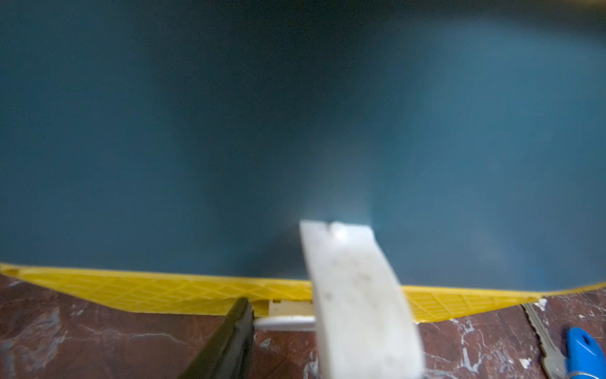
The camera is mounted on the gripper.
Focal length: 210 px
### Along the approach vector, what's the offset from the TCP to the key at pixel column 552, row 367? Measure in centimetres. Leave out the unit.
1

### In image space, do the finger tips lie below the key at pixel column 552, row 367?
no

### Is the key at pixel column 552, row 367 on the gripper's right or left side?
right

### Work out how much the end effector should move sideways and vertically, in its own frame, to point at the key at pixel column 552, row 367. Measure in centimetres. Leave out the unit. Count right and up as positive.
16, -7

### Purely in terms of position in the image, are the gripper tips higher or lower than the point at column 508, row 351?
higher

